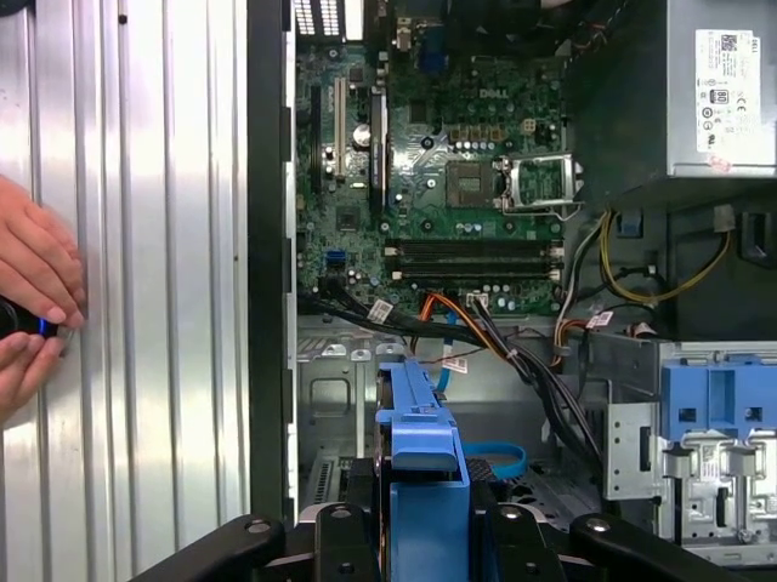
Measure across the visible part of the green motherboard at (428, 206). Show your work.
Physical size ≈ 19.6 cm
Opposite edges: (427, 290), (431, 74)
Size in the image = √((431 − 427)² + (290 − 74)²) = 216 px
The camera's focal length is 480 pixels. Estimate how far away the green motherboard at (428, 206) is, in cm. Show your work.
Distance = focal length × physical size ÷ size in the image = 480 × 19.6 ÷ 216 = 43.6 cm
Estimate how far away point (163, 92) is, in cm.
44.0
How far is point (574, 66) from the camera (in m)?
0.43
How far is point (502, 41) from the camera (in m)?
0.37
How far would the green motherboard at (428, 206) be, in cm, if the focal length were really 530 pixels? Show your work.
Distance = focal length × physical size ÷ size in the image = 530 × 19.6 ÷ 216 = 48.1 cm
